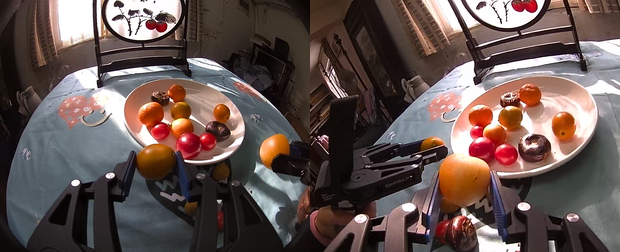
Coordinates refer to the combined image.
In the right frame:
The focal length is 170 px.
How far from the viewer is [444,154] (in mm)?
224

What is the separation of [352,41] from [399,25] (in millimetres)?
728

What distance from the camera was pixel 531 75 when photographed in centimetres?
40.5

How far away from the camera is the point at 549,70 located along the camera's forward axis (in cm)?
39.5

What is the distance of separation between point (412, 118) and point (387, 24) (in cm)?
146.4

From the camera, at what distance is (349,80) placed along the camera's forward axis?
1942mm

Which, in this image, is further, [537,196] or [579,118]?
[579,118]

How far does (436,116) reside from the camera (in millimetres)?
455

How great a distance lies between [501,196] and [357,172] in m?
0.140

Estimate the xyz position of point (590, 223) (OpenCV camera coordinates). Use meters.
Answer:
(0.128, 0.097, 0.110)

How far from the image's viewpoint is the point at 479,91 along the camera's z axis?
0.464m

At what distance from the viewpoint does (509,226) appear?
2.70 inches

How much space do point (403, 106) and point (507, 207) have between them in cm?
185.5

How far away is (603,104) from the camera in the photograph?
218mm

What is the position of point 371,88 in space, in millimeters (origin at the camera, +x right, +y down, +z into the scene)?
(-1164, -484, 1802)

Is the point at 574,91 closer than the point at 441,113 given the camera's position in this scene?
Yes

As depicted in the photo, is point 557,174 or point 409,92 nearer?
point 557,174

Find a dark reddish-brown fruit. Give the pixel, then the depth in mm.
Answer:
(462, 233), 144 mm
